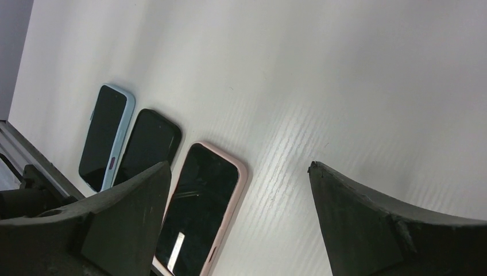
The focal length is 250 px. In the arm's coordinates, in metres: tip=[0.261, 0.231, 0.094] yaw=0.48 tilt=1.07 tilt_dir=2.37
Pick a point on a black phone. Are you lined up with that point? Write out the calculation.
Black phone: at (154, 140)
Going straight down, the gripper lands at: (287, 165)
Gap right in the picture ≈ -0.161 m
Gap up in the picture ≈ 0.029 m
Picture right, in the arm's axes = (cos(yaw), sin(yaw)) = (cos(0.48), sin(0.48)) = (0.887, 0.462)
Picture up, in the arm's axes = (-sin(yaw), cos(yaw)) = (-0.462, 0.887)
Move = gap right × picture right + gap up × picture up = -0.161 × (0.887, 0.462) + 0.029 × (-0.462, 0.887) = (-0.156, -0.049) m
Target = tip + move = (0.261, 0.231) + (-0.156, -0.049) = (0.105, 0.182) m
Distance to move = √((-0.156)² + (-0.049)²) = 0.164 m
Lined up (within 0.02 m)? 0.164 ≥ 0.02, so no
